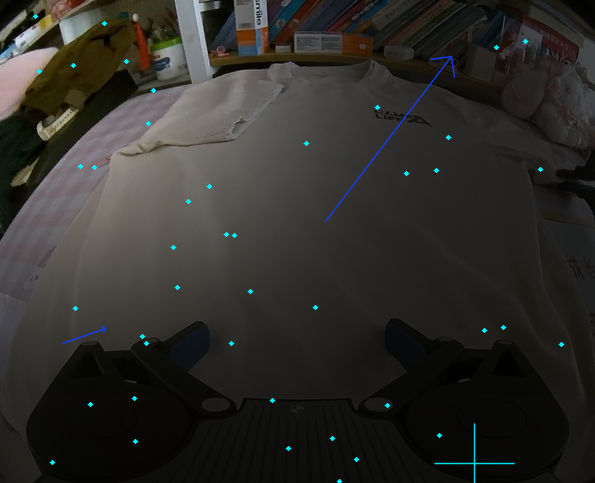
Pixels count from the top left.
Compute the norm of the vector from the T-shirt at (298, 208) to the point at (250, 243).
47 millimeters
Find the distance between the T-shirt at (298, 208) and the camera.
210 millimeters
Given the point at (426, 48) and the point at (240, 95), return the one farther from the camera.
The point at (426, 48)
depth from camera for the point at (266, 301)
164 millimeters
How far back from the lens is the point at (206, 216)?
207 millimeters
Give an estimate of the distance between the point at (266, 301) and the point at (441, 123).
321 millimeters
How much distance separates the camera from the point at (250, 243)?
191 millimeters
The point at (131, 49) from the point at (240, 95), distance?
330 millimeters
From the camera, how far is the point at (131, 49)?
373 millimeters
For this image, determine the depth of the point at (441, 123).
302 millimeters
